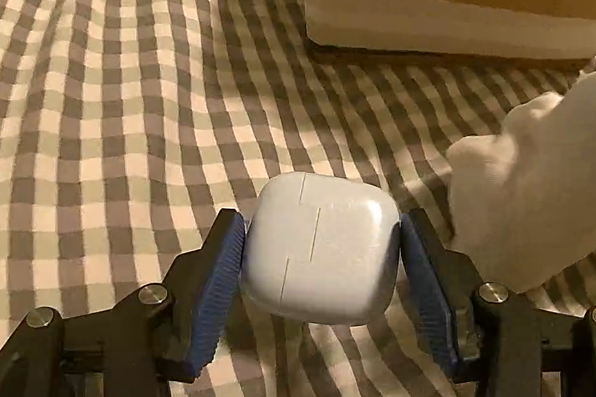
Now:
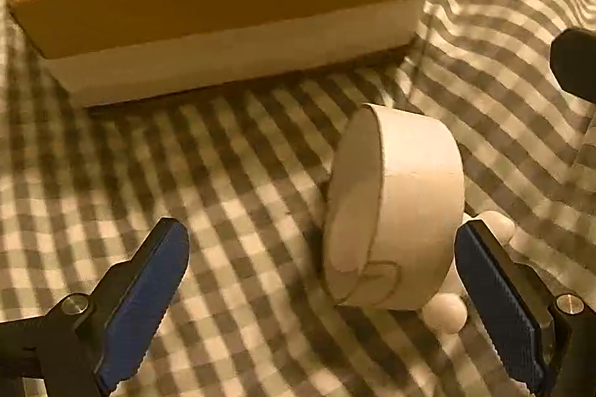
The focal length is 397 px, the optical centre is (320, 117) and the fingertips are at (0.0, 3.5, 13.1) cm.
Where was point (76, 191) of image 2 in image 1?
[314, 127]
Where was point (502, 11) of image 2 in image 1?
out of view
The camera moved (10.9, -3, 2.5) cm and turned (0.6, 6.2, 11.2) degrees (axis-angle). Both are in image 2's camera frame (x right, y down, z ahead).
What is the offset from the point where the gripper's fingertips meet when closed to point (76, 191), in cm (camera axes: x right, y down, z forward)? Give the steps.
In image 1: (314, 127)
Lens distortion: too large to triangulate
Depth by eye ≈ 18.5 cm
Right of the camera ≈ -13.4 cm
Down from the camera ≈ 4.1 cm
From the fingertips = (right, down, depth) - fingertips = (-13.4, 4.1, 18.5) - (0.0, 3.5, 13.1) = (-13.4, 0.6, 5.4) cm
Would closing now pinch that exact spot? no
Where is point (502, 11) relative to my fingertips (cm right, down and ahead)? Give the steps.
In image 1: out of view, so can't triangulate
Depth by eye ≈ 21.3 cm
Right of the camera ≈ 10.9 cm
Down from the camera ≈ -6.3 cm
From the fingertips = (right, down, depth) - fingertips = (10.9, -6.3, 21.3) - (0.0, 3.5, 13.1) = (10.9, -9.8, 8.2) cm
Would closing now pinch that exact spot? no
